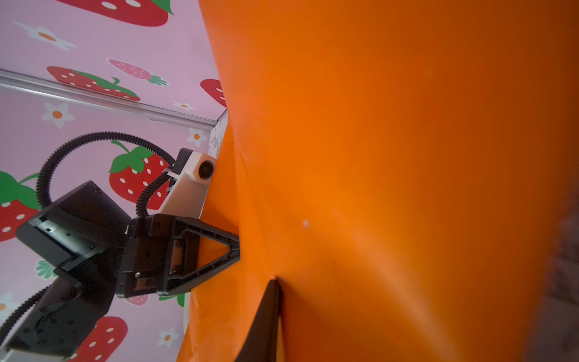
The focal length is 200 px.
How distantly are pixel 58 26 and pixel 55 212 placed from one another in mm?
275

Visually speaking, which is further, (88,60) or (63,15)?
(88,60)

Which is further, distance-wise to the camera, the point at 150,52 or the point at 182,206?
the point at 150,52

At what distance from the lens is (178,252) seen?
18.8 centimetres

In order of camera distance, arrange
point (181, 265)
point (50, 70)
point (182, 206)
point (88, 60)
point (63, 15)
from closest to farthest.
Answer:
point (181, 265)
point (182, 206)
point (63, 15)
point (88, 60)
point (50, 70)

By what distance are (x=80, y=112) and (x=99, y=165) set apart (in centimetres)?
14.0

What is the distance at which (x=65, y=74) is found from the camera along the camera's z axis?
45.4 cm

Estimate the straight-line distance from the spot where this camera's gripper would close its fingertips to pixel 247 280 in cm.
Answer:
4.6

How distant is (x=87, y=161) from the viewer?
0.569 meters

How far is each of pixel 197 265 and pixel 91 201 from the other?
0.423 feet

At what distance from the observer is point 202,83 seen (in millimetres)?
397

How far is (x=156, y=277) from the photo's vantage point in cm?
18.2

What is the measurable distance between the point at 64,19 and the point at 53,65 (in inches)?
9.22

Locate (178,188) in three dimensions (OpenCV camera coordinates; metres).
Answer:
(-0.113, 0.012, 0.213)

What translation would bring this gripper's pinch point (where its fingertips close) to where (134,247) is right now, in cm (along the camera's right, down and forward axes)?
(-13.1, 0.7, 8.2)

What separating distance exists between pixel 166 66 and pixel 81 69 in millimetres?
226

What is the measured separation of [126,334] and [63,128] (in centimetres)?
59.5

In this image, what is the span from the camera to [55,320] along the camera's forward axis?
203mm

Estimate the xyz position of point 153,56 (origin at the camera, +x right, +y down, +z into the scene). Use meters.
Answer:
(-0.214, -0.181, 0.328)

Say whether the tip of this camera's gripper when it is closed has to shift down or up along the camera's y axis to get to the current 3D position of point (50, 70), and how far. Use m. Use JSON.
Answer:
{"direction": "up", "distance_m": 0.267}

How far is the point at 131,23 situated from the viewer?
0.843ft

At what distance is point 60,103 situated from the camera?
21.07 inches

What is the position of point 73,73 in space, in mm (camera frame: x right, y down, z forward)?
(-465, -210, 444)

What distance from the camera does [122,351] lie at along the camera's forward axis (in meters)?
0.630

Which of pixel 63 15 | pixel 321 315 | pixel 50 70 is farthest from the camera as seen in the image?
pixel 50 70

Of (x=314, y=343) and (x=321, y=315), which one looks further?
(x=321, y=315)

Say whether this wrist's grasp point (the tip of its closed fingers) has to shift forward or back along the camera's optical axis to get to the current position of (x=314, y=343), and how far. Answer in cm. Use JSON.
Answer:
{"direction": "back", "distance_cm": 3.5}
